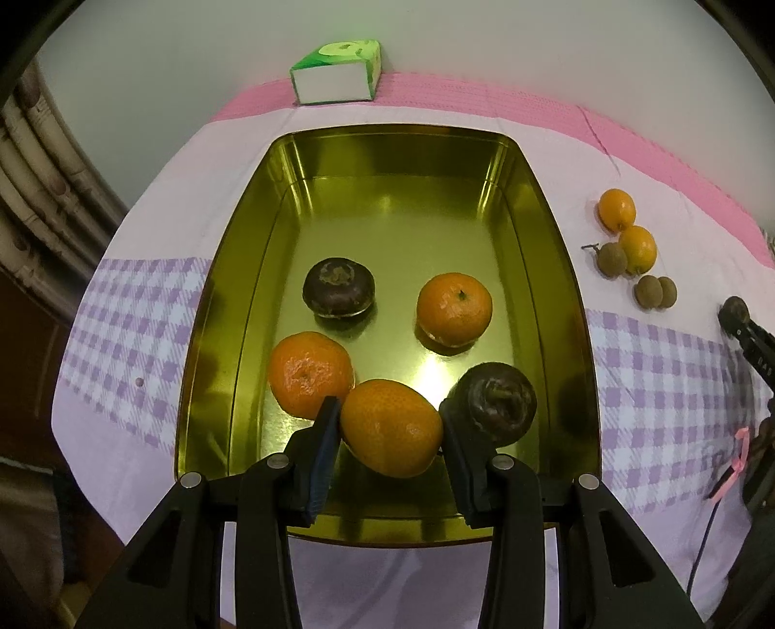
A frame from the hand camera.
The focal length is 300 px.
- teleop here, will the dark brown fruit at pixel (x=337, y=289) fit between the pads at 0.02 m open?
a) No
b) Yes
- a
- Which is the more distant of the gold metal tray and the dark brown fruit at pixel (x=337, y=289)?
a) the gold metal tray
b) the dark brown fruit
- a
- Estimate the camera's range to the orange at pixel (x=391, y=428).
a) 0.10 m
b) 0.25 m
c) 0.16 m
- a
